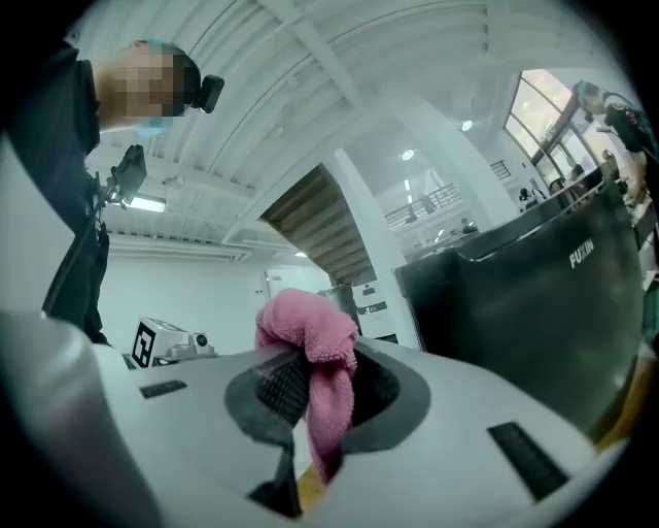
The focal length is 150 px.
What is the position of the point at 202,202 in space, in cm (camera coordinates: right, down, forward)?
(-174.9, -80.7, 176.6)

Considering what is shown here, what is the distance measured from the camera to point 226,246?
8.494 ft

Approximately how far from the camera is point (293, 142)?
59.59 inches

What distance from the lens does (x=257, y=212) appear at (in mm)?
2098

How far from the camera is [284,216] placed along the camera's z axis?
2.43 meters

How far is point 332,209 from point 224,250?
2.05 meters

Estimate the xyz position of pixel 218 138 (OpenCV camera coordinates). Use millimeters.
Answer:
(-1080, -1214, 1126)

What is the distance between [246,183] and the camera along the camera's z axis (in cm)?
182.7

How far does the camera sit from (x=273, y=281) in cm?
373.5

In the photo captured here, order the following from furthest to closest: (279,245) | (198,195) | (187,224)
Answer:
(279,245) > (187,224) > (198,195)

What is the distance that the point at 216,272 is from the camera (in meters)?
2.66

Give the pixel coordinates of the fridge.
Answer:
[534,300]

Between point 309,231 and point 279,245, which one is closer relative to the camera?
point 309,231

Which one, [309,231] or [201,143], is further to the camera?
[309,231]

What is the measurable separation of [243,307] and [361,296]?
2.37 m

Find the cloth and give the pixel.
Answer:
(315, 351)

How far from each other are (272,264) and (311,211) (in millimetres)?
2087

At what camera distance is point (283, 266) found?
13.741ft

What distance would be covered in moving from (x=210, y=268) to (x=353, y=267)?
2.89 meters
